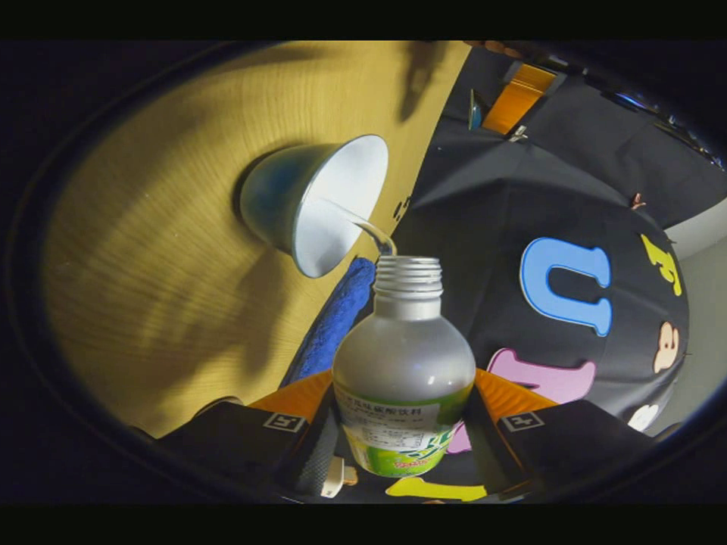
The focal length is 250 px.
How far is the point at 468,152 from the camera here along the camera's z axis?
48.6cm

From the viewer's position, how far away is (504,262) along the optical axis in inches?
19.83

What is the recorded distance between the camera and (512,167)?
447 millimetres

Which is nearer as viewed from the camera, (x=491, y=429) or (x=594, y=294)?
(x=491, y=429)

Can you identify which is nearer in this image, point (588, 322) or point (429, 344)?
point (429, 344)

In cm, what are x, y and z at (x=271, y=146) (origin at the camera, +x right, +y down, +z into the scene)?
(-4.6, -6.6, 9.3)

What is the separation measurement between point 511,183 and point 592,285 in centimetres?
36.3

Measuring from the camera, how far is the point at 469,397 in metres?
0.098

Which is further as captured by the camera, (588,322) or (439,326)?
(588,322)

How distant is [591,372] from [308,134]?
74.2 centimetres

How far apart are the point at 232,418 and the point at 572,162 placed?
28.98 inches

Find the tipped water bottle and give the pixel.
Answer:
(404, 363)

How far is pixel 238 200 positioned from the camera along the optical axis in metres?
0.097

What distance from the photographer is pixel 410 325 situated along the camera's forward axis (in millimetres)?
94

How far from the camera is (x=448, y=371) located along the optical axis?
3.30 inches

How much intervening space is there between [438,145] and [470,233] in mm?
273

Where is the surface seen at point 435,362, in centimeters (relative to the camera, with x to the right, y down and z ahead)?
(2.7, 4.0, 8.4)

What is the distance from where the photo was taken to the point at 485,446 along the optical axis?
62mm
